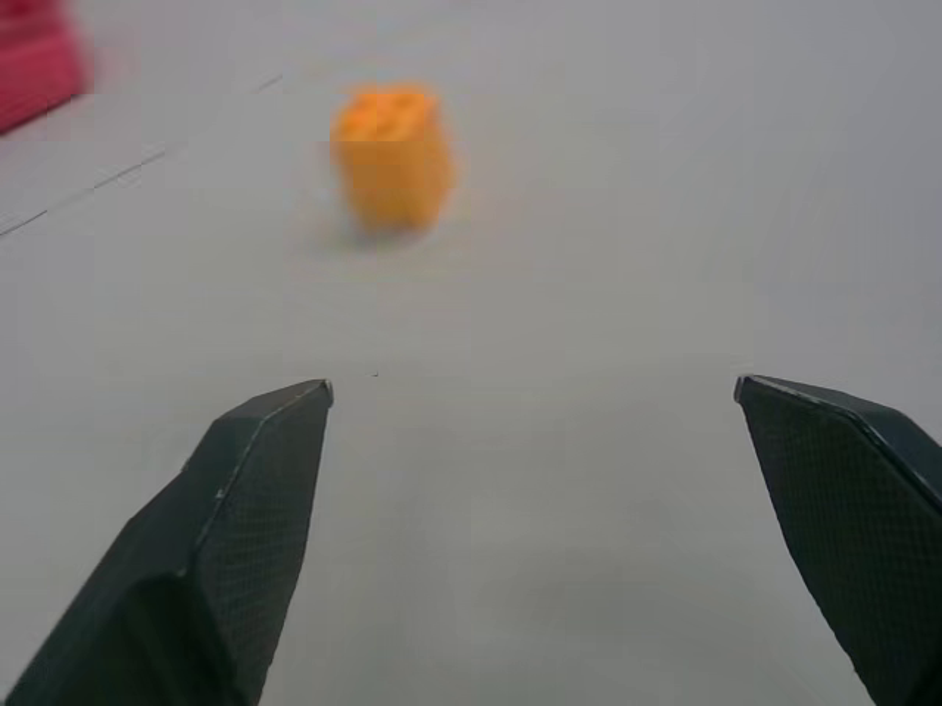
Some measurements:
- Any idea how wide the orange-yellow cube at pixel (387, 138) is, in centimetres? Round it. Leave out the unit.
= 4
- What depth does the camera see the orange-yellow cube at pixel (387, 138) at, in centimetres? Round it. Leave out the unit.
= 18
